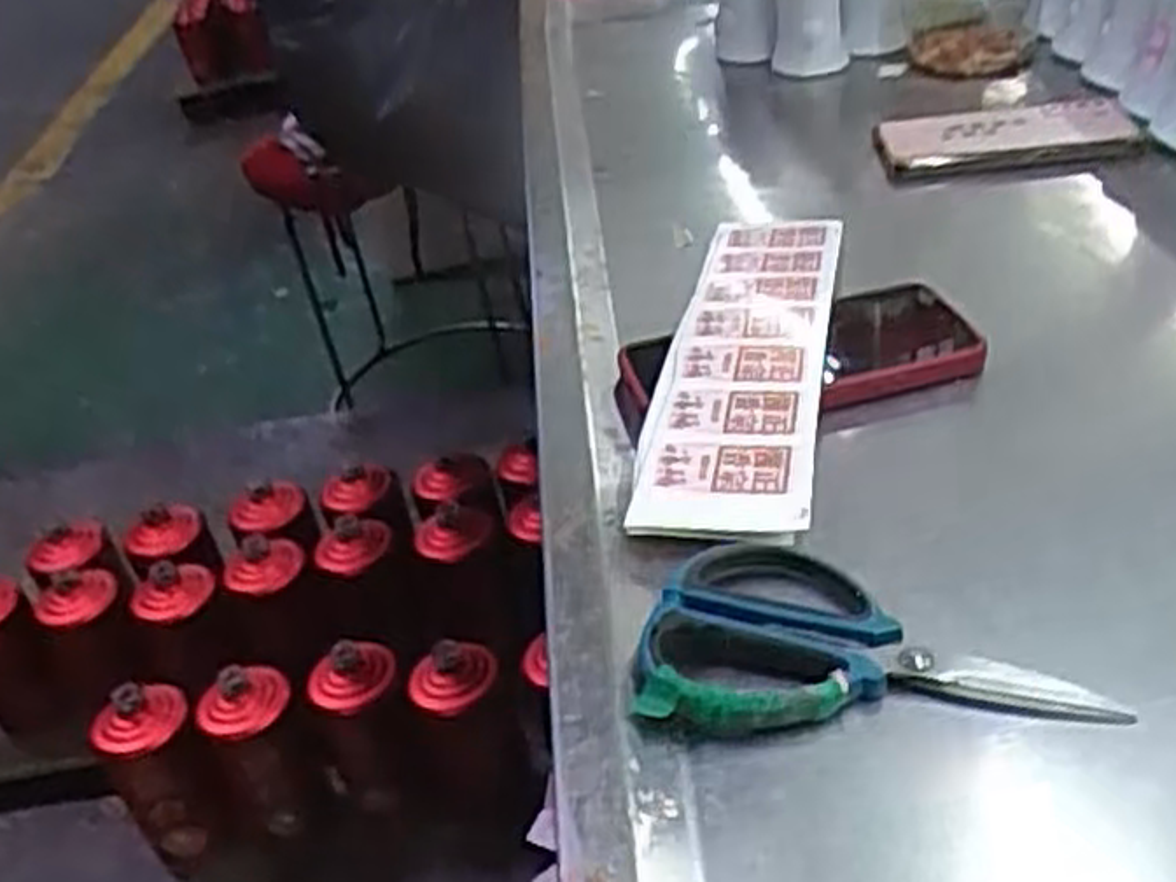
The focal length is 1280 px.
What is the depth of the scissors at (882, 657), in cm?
45.7
